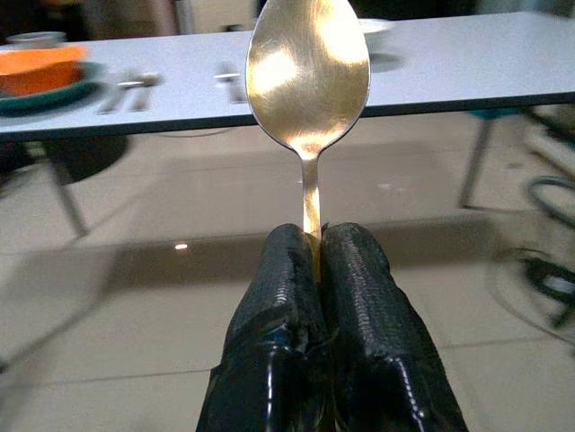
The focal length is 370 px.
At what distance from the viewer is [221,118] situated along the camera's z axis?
0.49 m

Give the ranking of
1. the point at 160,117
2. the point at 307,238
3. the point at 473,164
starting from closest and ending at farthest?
the point at 307,238 < the point at 160,117 < the point at 473,164

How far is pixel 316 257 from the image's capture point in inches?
3.33

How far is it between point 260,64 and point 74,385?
1.02 metres

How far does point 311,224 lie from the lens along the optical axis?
0.11 m

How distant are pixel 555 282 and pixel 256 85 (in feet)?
3.84

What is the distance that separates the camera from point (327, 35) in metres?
0.12

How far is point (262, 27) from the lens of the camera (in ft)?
0.39

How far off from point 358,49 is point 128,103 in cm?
51.6

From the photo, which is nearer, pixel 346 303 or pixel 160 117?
pixel 346 303

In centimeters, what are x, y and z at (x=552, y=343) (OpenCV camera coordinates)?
(64.3, 32.1, 88.9)

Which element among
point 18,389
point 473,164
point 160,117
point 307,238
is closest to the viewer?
point 307,238

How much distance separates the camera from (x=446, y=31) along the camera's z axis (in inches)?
34.77

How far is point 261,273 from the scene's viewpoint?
0.07 meters

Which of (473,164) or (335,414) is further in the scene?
(473,164)

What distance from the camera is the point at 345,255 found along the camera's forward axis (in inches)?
3.04

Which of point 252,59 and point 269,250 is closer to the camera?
point 269,250

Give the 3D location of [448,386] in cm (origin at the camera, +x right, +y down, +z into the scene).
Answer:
(2.7, 2.9, 6.1)

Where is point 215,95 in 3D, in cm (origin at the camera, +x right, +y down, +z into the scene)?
(-11.4, -17.8, 55.5)

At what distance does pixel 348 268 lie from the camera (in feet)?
0.24

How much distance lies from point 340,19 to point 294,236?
0.07 m

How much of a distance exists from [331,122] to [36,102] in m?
0.59

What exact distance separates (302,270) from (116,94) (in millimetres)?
604
